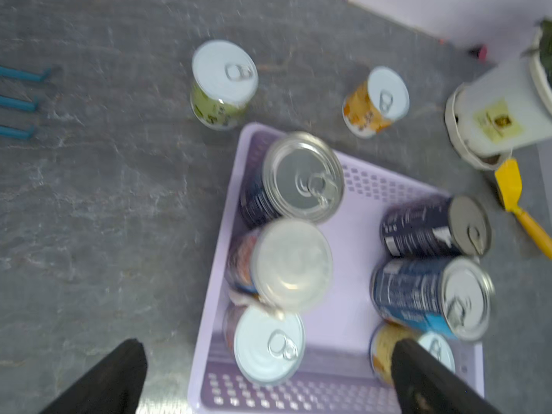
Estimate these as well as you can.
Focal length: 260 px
<question>quick q: the spot at (x=166, y=373) farther from cam than the spot at (x=464, y=167)?</question>
<answer>no</answer>
<question>How far is the spot at (x=140, y=369) from where the picture was taken in cm? A rough figure will do.</question>
<answer>9</answer>
<question>please estimate depth for the spot at (x=58, y=207)
In cm, please. A rough figure will do.</question>
<answer>27</answer>
<question>camera to the spot at (x=493, y=191) longer than camera to the spot at (x=8, y=286)?</question>
<answer>yes</answer>
<question>distance camera the spot at (x=359, y=35)
In cm, please. A rough figure will do.</question>
<answer>48</answer>
